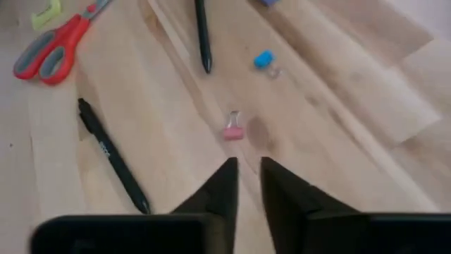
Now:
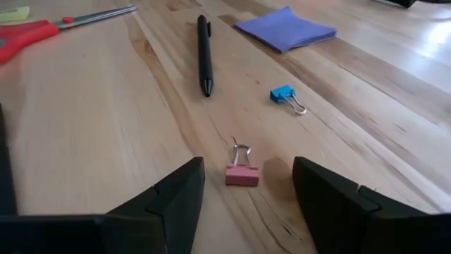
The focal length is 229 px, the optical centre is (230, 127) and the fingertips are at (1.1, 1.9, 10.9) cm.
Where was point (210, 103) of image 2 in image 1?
[211, 76]
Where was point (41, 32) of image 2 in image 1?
[80, 28]
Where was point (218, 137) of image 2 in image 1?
[218, 107]
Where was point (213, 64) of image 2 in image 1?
[210, 34]
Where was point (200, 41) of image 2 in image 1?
[197, 12]
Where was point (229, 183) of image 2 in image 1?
[226, 140]
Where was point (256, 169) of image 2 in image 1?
[242, 128]
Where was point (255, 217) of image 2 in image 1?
[242, 159]
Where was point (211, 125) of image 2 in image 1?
[213, 97]
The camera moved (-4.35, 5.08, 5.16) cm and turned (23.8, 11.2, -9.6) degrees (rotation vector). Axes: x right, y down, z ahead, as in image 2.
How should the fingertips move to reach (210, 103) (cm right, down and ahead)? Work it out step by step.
Match in image 1: (211, 76)
Lens distortion: small
Corrected for the turn = (211, 76) rotated by (-23.8, -11.2, 9.6) degrees = (165, 166)
Disparity in y = 166 − 103 = 63 px
Pixels from centre = 166 − 127 = 39 px
Depth = (focal length × move down − pixels from centre × move ahead) / disparity = (229 × 5.08 − 39 × 5.16) / 63 = (1163.32 − 201.24) / 63 = 962.08 / 63 = 15.3 cm
Right of the camera = (x − centre x) × depth / focal length = (210 − 230) × 15.3 / 229 = -1.3 cm
Down from the camera = (y − centre y) × depth / focal length = (103 − 127) × 15.3 / 229 = -1.6 cm
Offset = (right, down, depth) − fingertips = (-1.3, -1.6, 15.3) − (1.1, 1.9, 10.9) = (-2.4, -3.5, 4.4) cm
Would the fingertips close on that exact spot? no
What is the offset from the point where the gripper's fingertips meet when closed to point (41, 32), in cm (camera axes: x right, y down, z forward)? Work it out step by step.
Match in image 1: (80, 28)
Lens distortion: small
Corrected for the turn = (80, 28) rotated by (-23.8, -11.2, 9.6) degrees = (41, 95)
Disparity in y = 95 − 32 = 63 px
Pixels from centre = 95 − 127 = -32 px
Depth = (focal length × move down − pixels from centre × move ahead) / disparity = (229 × 5.08 − (-32) × 5.16) / 63 = (1163.32 − (-165.12)) / 63 = 1328.44 / 63 = 21.1 cm
Right of the camera ≈ -17.6 cm
Down from the camera ≈ -8.9 cm
Offset = (right, down, depth) − fingertips = (-17.6, -8.9, 21.1) − (1.1, 1.9, 10.9) = (-18.7, -10.8, 10.2) cm
Would the fingertips close on that exact spot? no
